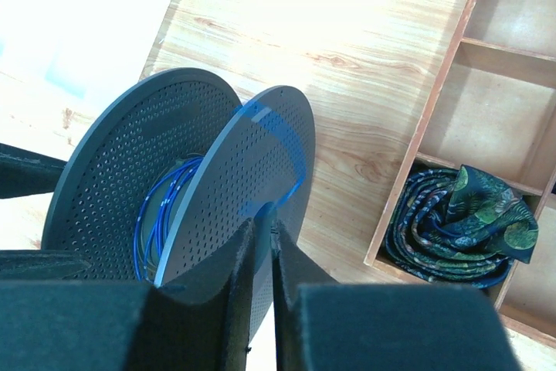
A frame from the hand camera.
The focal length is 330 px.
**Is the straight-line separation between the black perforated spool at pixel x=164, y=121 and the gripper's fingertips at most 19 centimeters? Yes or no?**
Yes.

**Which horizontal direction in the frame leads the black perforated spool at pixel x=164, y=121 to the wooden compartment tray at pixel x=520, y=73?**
Right.

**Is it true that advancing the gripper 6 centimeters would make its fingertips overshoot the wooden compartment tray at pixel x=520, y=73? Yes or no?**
No.

